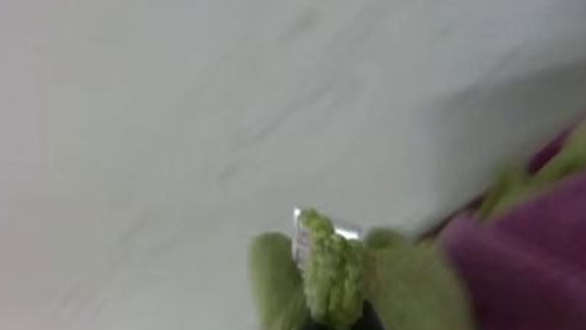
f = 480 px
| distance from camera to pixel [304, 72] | 260 millimetres. |
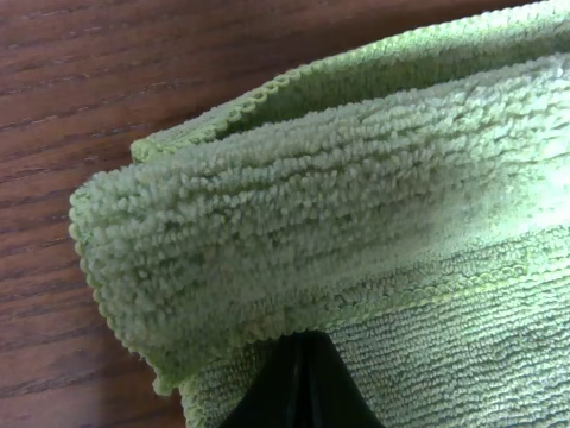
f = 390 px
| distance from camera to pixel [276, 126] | 70 millimetres. |
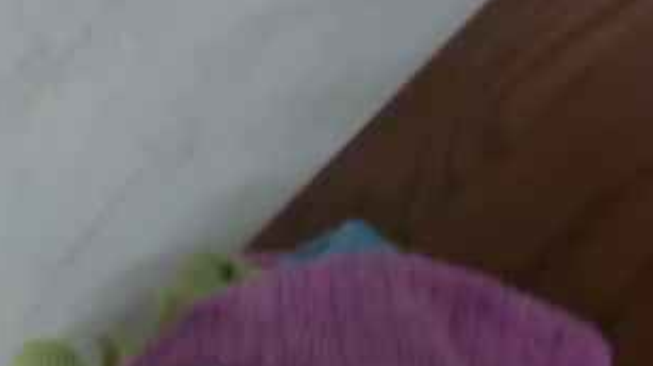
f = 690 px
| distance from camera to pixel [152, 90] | 287 millimetres. |
